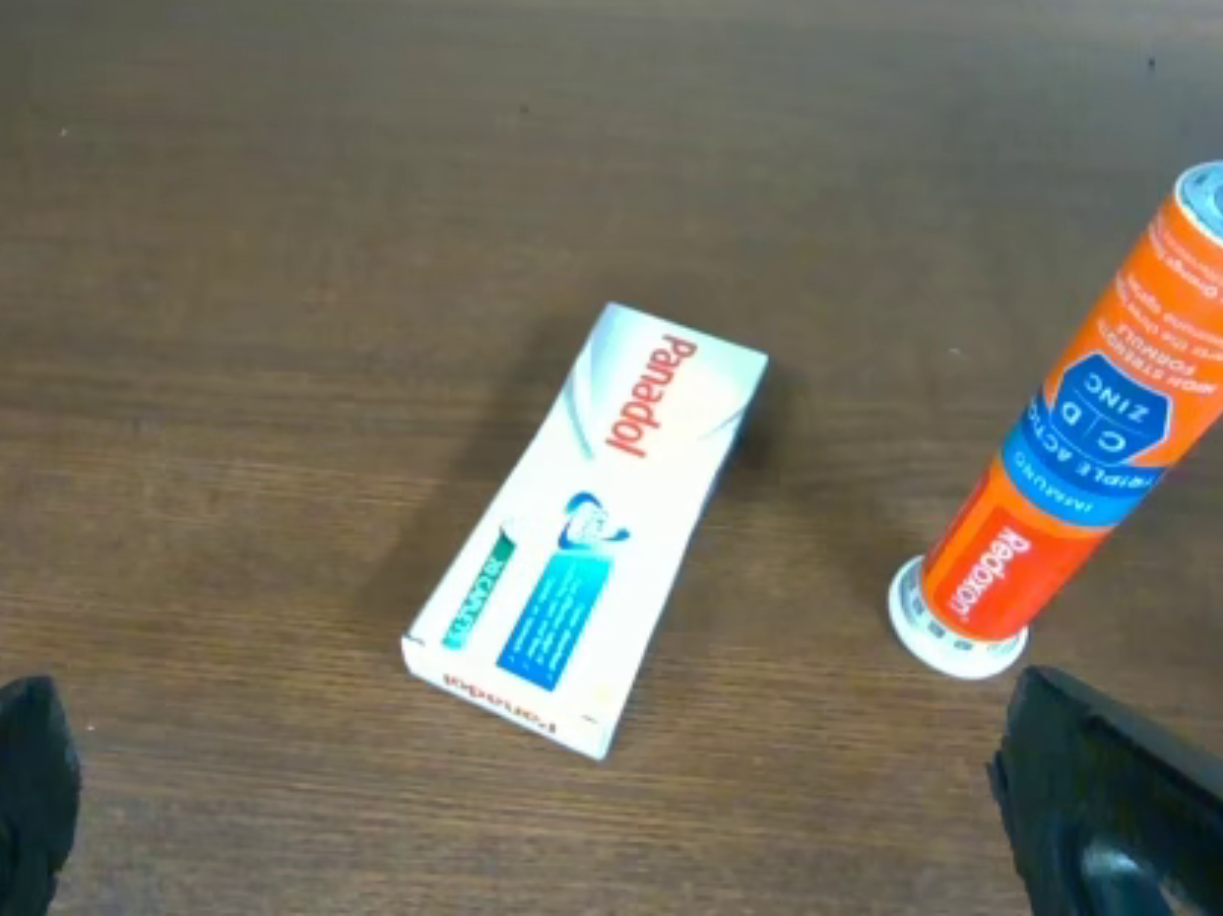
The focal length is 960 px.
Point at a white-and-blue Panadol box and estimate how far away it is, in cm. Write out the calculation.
Pixel: (527, 636)
Opposite edges: (505, 484), (680, 556)
Apparent size = sqrt((680 - 505)^2 + (556 - 484)^2) = 189 px
Real size ≈ 4.6 cm
Distance from the camera = focal length * real size / apparent size = 960 * 4.6 / 189 = 23.4 cm
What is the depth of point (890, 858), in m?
0.21
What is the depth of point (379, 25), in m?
0.45
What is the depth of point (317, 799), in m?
0.22
